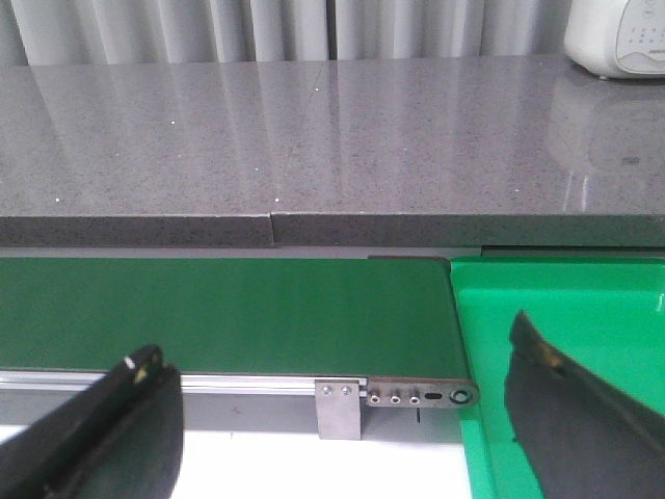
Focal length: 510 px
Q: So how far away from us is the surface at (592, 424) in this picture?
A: Looks like 8 cm.
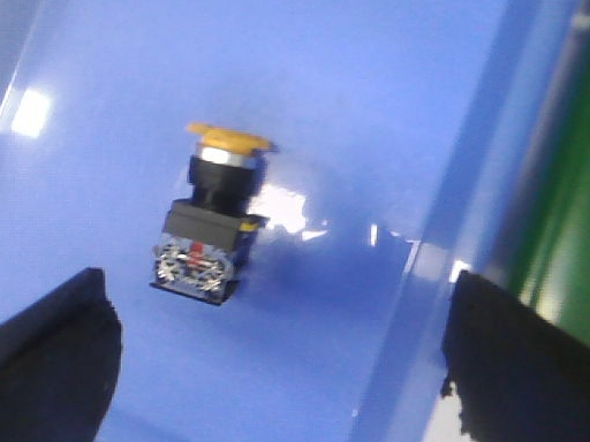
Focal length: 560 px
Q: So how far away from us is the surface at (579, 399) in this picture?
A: Looks like 8 cm.
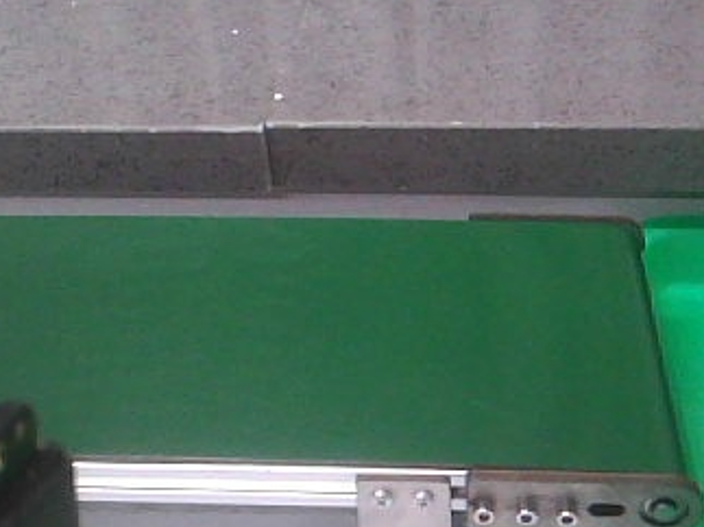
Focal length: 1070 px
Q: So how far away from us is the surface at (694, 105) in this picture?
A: Looks like 52 cm.
